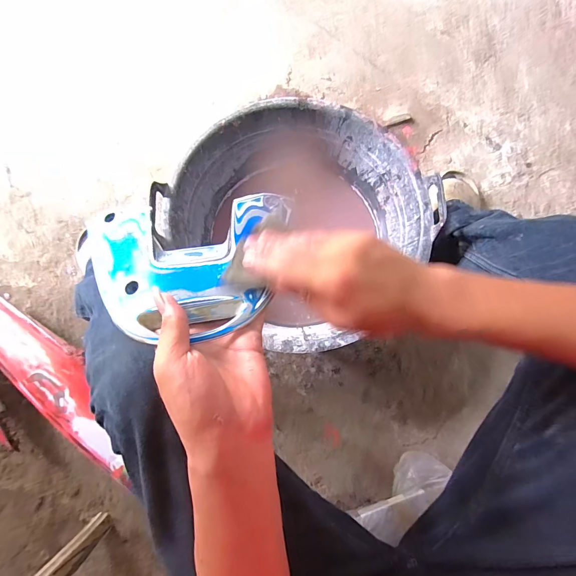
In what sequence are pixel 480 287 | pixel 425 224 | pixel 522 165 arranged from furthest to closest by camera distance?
pixel 522 165 → pixel 425 224 → pixel 480 287

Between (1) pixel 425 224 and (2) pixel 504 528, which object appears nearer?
(2) pixel 504 528

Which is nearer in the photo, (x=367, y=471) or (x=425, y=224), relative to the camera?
(x=425, y=224)

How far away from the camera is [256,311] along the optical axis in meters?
0.263

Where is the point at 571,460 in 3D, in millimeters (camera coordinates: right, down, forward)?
(250, 152, 288)

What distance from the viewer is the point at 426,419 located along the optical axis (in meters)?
0.660

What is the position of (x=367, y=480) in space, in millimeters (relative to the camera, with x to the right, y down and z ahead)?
(154, 371, 629)

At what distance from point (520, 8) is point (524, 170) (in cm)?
54.8

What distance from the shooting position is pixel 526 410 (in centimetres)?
31.9

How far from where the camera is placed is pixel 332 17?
943 mm

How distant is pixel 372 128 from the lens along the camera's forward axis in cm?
61.8

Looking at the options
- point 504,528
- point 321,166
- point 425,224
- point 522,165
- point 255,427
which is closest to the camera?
point 255,427

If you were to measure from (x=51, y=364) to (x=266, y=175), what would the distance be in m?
0.562

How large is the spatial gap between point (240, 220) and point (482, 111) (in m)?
0.868

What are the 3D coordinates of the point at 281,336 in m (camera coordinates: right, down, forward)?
(-0.010, 0.080, 0.534)

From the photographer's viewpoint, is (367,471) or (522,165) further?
(522,165)

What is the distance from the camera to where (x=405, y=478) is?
0.571m

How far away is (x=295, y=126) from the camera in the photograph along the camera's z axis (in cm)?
66.2

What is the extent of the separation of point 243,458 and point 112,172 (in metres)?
0.818

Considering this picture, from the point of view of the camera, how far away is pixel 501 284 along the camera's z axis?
0.812ft

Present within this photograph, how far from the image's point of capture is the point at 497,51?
0.919 metres

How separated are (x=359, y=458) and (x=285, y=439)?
150mm

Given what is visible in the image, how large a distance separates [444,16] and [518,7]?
0.721 ft
